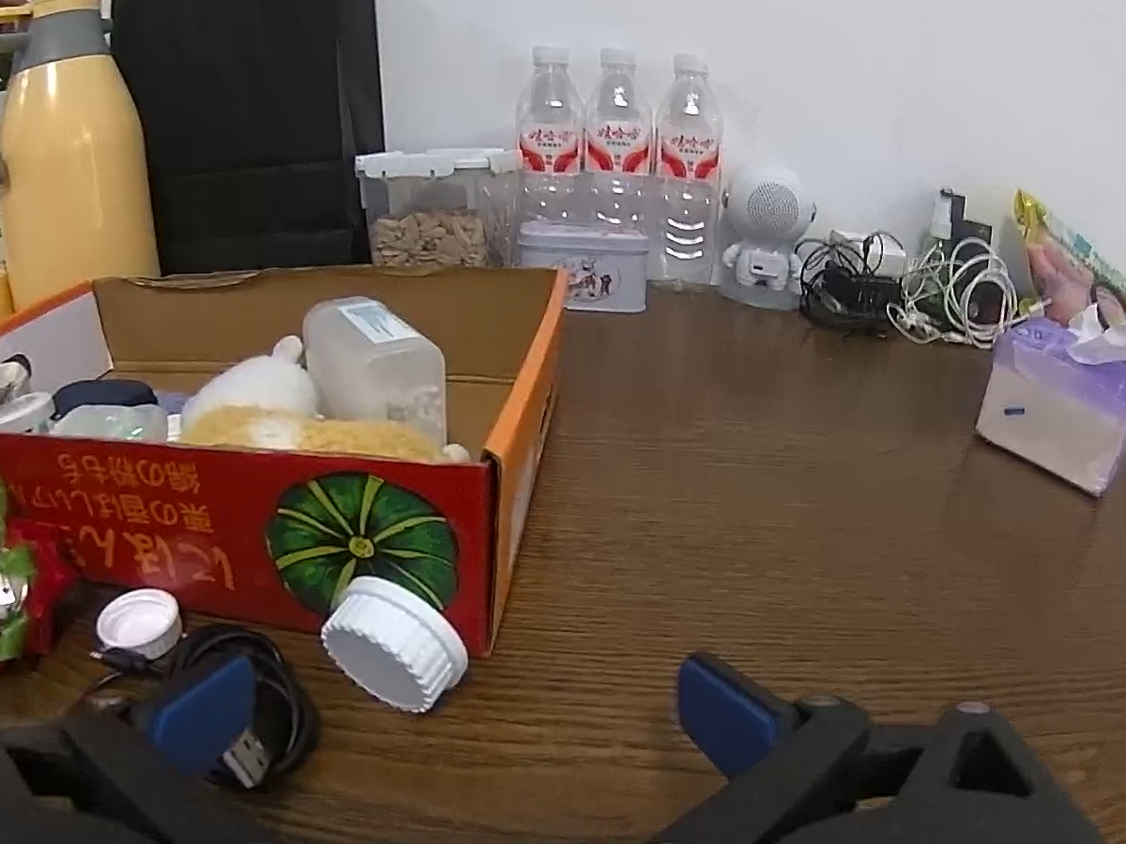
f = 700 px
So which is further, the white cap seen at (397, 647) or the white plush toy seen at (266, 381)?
white plush toy
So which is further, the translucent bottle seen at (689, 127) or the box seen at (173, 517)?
translucent bottle
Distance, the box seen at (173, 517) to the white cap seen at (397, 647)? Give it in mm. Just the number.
88
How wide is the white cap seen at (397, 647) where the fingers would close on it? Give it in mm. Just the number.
37
